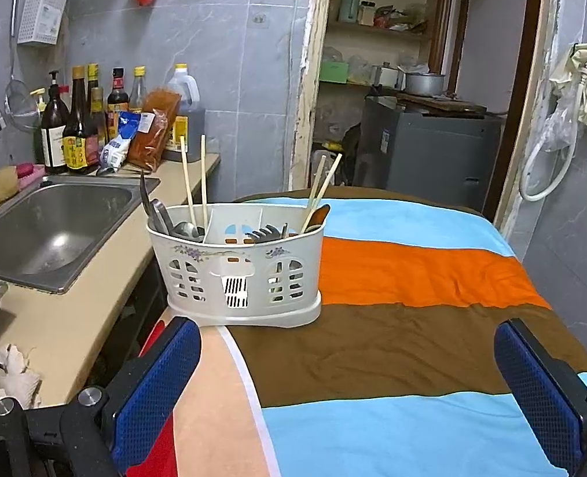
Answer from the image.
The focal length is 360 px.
> whether the point at column 287, row 381 is farther from the viewer than the point at column 402, row 164
No.
> What is the depth value of the point at column 267, row 74 (centimetres)? Number only.
86.9
> Give me the range from the camera to the point at column 462, row 422. [centimetres] Number only.
27.0
> In this image, which is closer: the point at column 290, row 152 or the point at column 372, row 274?
point at column 372, row 274
> Estimate how far the point at column 290, row 152 lies from the point at column 462, row 422 in the physical scene. [centimetres] Number only.
83.1
